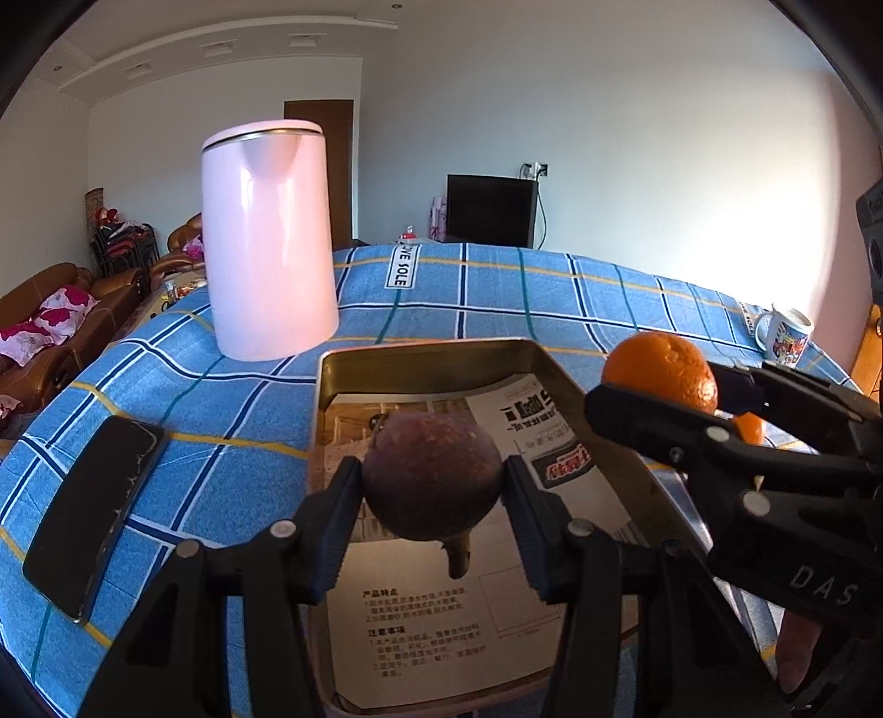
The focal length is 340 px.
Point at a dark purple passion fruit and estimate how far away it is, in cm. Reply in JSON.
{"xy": [431, 475], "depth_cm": 9.5}
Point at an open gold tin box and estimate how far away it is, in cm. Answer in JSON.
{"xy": [420, 354], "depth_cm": 22.5}
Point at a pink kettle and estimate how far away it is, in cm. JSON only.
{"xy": [265, 243], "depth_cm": 24.1}
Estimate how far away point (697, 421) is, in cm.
7.0
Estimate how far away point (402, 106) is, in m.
2.43
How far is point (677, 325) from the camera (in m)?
0.39
